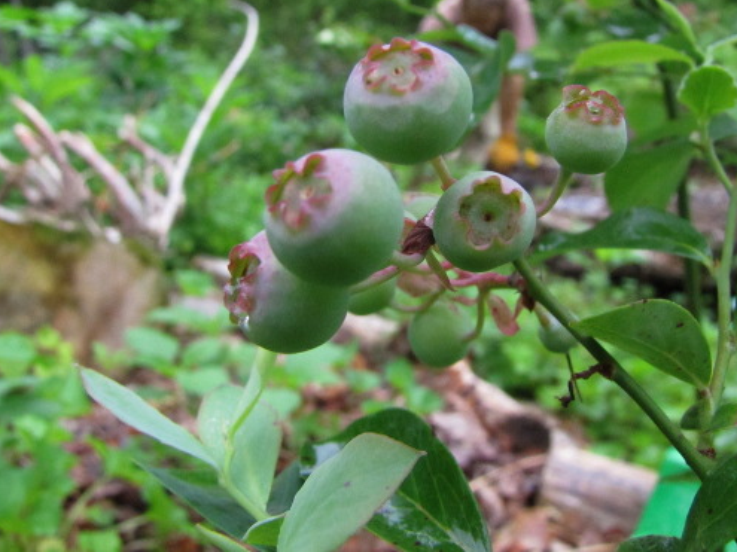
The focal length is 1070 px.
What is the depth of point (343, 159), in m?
0.083
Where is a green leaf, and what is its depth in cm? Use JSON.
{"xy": [633, 235], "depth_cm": 12.5}
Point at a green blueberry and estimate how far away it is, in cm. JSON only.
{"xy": [334, 216], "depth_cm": 8.2}
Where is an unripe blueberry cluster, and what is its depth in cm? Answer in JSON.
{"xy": [371, 220], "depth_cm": 8.3}
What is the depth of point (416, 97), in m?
0.090
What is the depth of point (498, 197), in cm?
9.0
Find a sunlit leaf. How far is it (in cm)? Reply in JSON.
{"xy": [142, 415], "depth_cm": 9.7}
